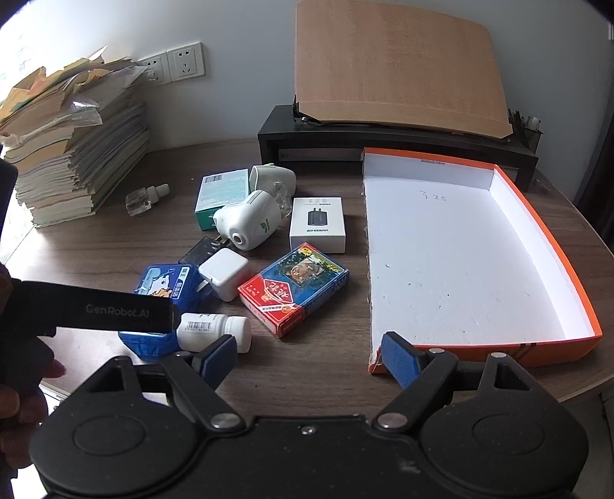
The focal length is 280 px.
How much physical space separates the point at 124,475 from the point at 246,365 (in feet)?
0.628

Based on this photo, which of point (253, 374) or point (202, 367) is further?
point (253, 374)

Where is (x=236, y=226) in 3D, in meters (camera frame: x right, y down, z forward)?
(-0.073, -0.043, 0.283)

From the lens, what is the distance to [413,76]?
1.241ft

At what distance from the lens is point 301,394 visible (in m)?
0.202

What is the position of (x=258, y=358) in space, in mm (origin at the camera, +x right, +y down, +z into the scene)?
(-41, 73, 224)

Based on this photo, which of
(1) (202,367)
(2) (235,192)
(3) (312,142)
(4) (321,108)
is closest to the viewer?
(1) (202,367)

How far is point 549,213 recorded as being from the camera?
0.366m

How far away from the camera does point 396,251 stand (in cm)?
30.6

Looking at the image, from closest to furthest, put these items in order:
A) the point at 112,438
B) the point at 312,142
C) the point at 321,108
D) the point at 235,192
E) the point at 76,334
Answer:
the point at 112,438
the point at 76,334
the point at 235,192
the point at 321,108
the point at 312,142

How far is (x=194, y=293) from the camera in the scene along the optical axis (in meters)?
0.248

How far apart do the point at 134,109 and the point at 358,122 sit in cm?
49.3

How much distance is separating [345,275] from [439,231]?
5.99 inches

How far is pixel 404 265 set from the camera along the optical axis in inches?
11.43

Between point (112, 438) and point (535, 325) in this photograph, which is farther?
point (535, 325)

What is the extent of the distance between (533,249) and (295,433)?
14.84 inches

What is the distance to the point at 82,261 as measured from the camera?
1.053 feet

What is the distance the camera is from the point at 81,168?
34.9 centimetres

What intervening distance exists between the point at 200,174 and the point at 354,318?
389 millimetres

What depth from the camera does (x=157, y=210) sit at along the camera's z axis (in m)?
0.395

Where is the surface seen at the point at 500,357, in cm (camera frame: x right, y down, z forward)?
(6.7, 3.1, 8.0)

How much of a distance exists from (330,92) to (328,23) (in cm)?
15.0

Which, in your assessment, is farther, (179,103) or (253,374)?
(179,103)
